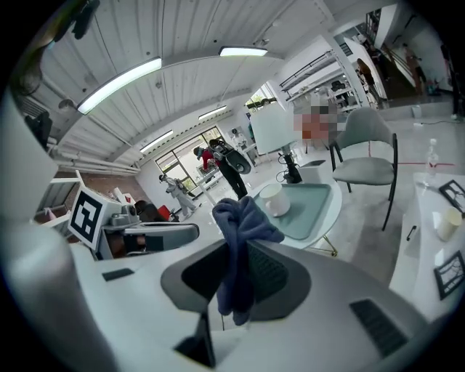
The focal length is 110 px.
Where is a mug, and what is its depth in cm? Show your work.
Location: (272, 198)
Edge pixels: (265, 205), (285, 194)
Size in the image = √((285 − 265)² + (205 − 194)²) = 23 px
Physical size ≈ 7.6 cm
Depth = focal length × physical size ÷ size in the image = 110 × 7.6 ÷ 23 = 36.3 cm
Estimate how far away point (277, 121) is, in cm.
36.8
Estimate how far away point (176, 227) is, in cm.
13.2
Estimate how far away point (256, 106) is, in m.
4.441
